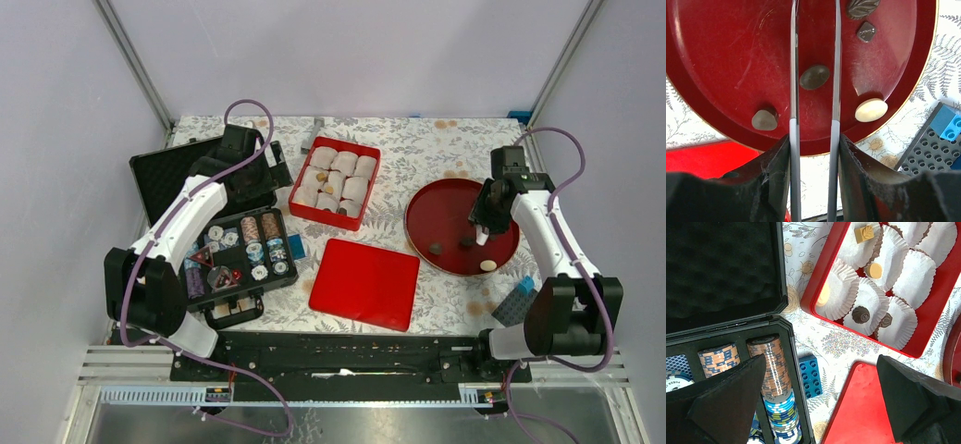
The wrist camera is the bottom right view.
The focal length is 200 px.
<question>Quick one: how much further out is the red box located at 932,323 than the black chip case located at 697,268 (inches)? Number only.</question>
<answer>4.6</answer>
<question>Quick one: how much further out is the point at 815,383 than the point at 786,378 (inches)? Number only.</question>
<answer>2.5</answer>
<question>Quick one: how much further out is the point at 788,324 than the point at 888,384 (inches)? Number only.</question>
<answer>4.9</answer>
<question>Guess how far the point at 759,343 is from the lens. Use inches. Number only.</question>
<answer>9.0</answer>
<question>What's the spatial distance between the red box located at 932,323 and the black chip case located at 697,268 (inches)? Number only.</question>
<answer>12.7</answer>
